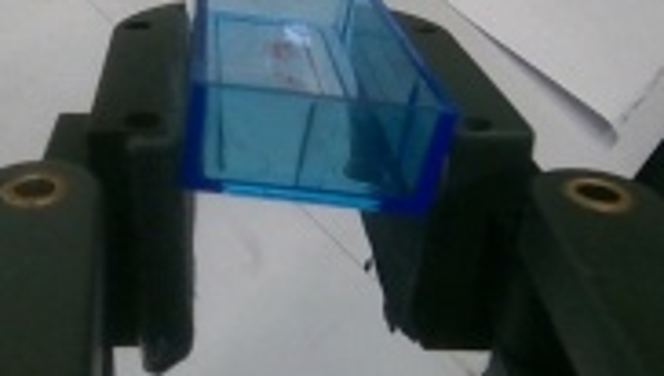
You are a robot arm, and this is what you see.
**Question:** please estimate depth for point <111, 173>
**Answer:** 3.4in

**Question:** how far away is point <556, 23> from the camera in this shot
**Answer:** 10.7in

**Question:** What's the camera depth reading for point <640, 56>?
**Answer:** 10.9in

**Question:** In three-dimensional space, how far apart are point <556, 23> and point <337, 122>?
**Answer:** 7.9in

